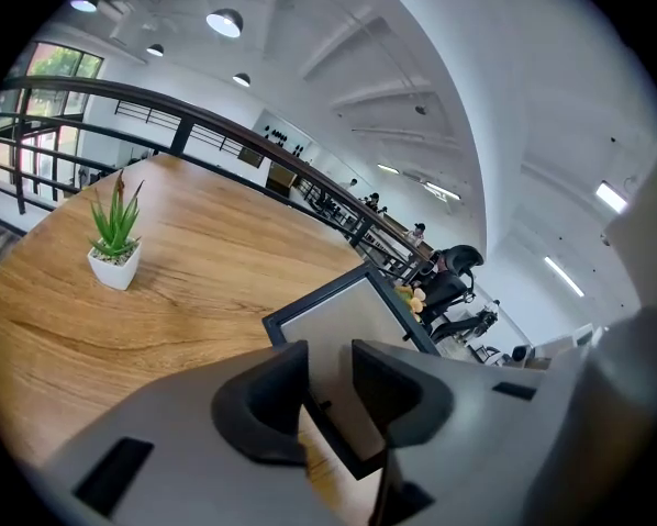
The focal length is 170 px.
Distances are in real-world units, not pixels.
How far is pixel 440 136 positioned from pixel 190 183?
4.391 m

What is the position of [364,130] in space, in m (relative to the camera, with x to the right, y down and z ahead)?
(1.118, -4.201, 4.328)

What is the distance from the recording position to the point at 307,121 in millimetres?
4209

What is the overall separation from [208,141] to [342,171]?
4.406 meters

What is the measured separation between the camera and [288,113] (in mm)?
3902

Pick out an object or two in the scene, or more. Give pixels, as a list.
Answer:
- white pot (114, 271)

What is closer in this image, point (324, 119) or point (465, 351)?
point (465, 351)

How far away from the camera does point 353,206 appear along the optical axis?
1061mm

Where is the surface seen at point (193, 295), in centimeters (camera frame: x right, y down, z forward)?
(-18.1, 4.5, 18.6)

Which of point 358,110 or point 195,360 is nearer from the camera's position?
point 195,360

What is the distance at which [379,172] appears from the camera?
5291mm

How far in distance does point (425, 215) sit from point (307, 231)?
16.971 feet

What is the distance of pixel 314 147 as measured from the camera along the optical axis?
5.287 meters

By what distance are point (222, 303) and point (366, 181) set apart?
20.393 feet

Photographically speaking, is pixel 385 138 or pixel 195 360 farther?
pixel 385 138

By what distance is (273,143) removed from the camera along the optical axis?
668 mm

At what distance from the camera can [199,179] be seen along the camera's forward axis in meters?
0.433

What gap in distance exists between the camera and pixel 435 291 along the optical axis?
0.638 metres
